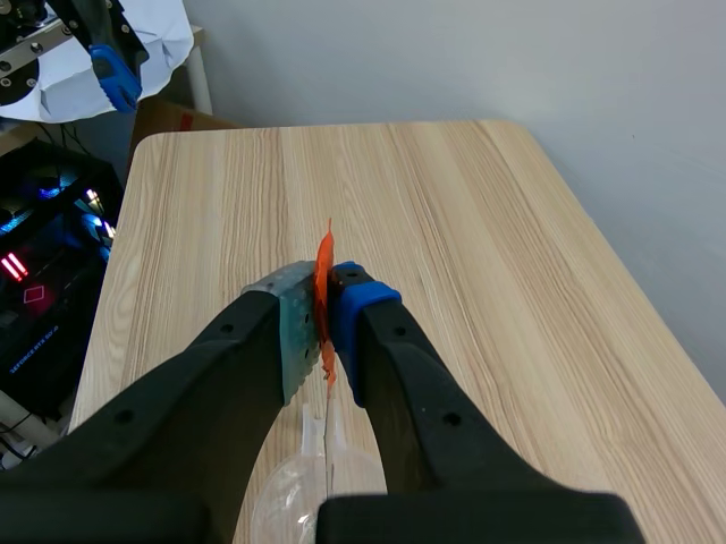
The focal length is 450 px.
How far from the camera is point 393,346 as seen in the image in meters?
0.083

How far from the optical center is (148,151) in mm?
611

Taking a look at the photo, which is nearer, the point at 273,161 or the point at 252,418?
the point at 252,418

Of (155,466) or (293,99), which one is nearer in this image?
(155,466)

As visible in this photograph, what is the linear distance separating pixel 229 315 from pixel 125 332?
0.406m

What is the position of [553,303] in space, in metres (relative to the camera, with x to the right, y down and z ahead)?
(0.204, 0.037, 0.492)

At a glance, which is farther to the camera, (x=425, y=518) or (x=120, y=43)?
(x=120, y=43)

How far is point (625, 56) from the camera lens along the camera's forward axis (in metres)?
0.590

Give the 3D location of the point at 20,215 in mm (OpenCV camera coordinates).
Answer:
(-688, -106, 864)

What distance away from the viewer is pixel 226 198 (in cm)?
56.4

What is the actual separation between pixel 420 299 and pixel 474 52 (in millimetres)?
421

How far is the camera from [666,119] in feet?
2.030

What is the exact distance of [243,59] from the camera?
0.853 metres

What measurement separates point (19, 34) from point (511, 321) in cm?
45.8

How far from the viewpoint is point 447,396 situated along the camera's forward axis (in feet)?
0.229

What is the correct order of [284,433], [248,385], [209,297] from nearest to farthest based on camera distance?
[248,385]
[284,433]
[209,297]

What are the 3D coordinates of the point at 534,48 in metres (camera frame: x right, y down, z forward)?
(0.238, -0.319, 0.631)

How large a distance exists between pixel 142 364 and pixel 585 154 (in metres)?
0.686

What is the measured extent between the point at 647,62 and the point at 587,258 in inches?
11.30

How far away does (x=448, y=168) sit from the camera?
63.2cm

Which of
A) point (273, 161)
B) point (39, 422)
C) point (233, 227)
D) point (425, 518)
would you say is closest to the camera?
point (425, 518)

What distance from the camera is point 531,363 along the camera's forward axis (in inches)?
17.46
